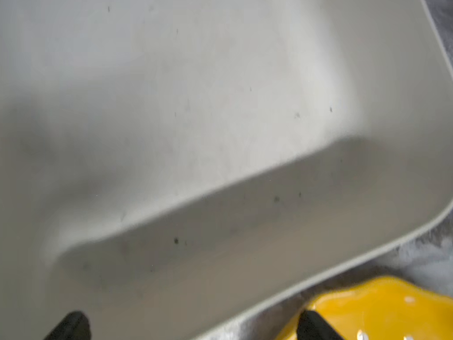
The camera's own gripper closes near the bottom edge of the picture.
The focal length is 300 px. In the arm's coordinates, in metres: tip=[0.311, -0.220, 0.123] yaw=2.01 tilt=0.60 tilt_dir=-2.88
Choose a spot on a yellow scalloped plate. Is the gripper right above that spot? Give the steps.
Yellow scalloped plate: at (409, 328)
Going straight down, the gripper lands at: (172, 262)
Error right in the image ≈ 0.168 m
Error up in the image ≈ -0.046 m
Image right, in the arm's axes = (cos(yaw), sin(yaw)) = (cos(2.01), sin(2.01)) = (-0.425, 0.905)
Image up, in the arm's axes = (-sin(yaw), cos(yaw)) = (-0.905, -0.425)
Move = error right * image right + error up * image up = 0.168 * (-0.425, 0.905) + (-0.046) * (-0.905, -0.425) = (-0.030, 0.172) m
Target = tip + move = (0.311, -0.220) + (-0.030, 0.172) = (0.281, -0.048) m
Distance to move = sqrt((-0.030)^2 + 0.172^2) = 0.175 m
Lined up (within 0.02 m)? 0.175 >= 0.02, so no
